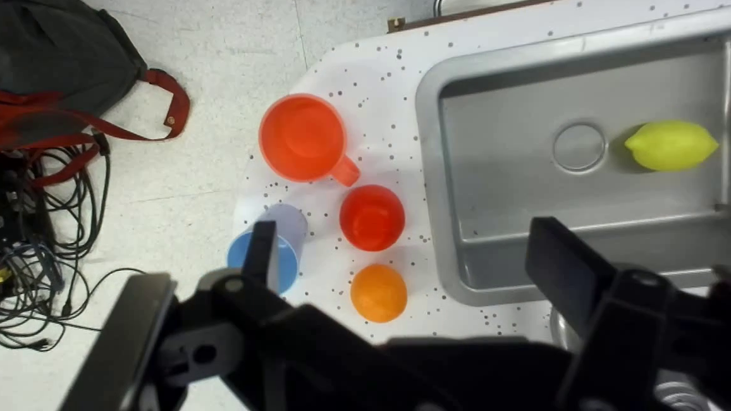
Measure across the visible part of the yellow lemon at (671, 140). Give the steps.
Physical size ~ 3.6 cm
Edges: (671, 120), (671, 171)
Apparent size = 171 - 120 = 51 px
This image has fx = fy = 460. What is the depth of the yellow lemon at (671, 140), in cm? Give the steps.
Distance = focal length * physical size / apparent size = 460 * 3.6 / 51 = 32.5 cm
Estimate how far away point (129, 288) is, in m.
0.110
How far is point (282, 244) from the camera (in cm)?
30.6
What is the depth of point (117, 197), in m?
1.011
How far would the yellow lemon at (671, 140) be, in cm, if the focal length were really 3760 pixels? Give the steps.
Distance = focal length * physical size / apparent size = 3760 * 3.6 / 51 = 265.4 cm
